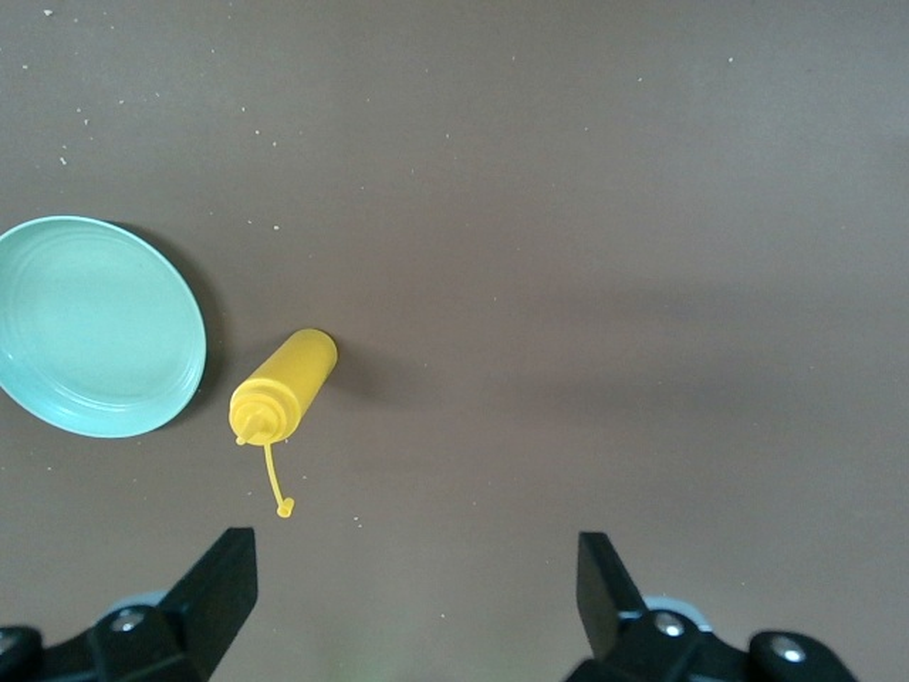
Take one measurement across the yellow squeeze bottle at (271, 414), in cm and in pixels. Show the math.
True size ≈ 4.6 cm
Edge pixels: (231, 403), (299, 423)
Size in the image = √((299 − 231)² + (423 − 403)²) = 71 px
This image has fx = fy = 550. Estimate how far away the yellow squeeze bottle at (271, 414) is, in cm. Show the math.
Depth = focal length × true size ÷ size in the image = 550 × 4.6 ÷ 71 = 35.6 cm
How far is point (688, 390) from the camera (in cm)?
51.6
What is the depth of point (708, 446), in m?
0.53
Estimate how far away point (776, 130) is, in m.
0.45
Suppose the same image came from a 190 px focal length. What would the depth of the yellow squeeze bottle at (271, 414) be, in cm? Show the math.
Depth = focal length × true size ÷ size in the image = 190 × 4.6 ÷ 71 = 12.3 cm
